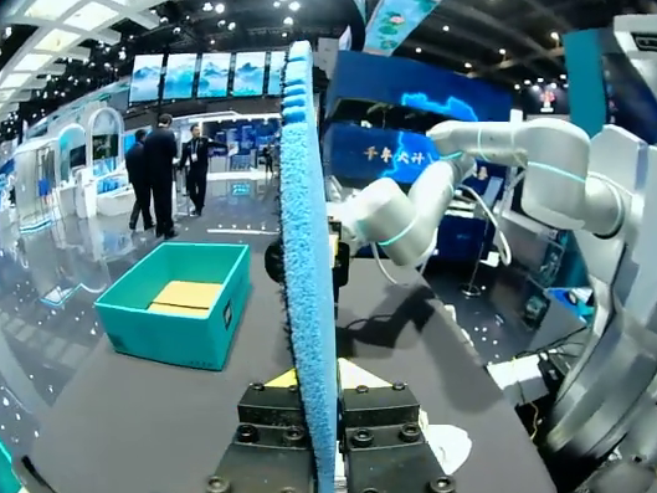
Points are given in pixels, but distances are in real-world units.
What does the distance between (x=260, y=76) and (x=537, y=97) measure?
5.802m

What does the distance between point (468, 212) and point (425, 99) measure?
4.266ft

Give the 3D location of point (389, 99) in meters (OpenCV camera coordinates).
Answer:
(0.550, -1.389, 2.154)

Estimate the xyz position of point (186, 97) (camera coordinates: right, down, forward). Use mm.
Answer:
(-3435, -3651, 4939)

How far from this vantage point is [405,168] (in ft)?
8.375

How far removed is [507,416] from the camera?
357 mm

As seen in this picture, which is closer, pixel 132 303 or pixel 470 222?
pixel 132 303

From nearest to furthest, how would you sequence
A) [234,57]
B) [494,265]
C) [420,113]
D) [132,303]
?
[132,303]
[420,113]
[494,265]
[234,57]

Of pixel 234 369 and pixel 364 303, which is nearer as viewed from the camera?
pixel 234 369

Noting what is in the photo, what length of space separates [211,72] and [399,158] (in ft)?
17.387

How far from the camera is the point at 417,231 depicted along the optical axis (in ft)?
1.594

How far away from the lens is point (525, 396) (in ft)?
1.969

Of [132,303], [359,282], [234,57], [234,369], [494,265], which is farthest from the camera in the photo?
[234,57]

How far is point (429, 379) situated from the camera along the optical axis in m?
0.482

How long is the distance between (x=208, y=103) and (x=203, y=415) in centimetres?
666.3

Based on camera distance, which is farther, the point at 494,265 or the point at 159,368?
the point at 494,265

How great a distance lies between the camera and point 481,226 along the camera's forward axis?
8.346ft

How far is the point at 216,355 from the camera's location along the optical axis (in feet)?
1.484

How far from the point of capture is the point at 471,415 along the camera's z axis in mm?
378

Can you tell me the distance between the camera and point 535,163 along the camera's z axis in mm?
333

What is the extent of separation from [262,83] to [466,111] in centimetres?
478.4

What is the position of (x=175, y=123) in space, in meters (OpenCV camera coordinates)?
(-3.723, -3.044, 5.112)

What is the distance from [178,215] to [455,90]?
4.898 metres
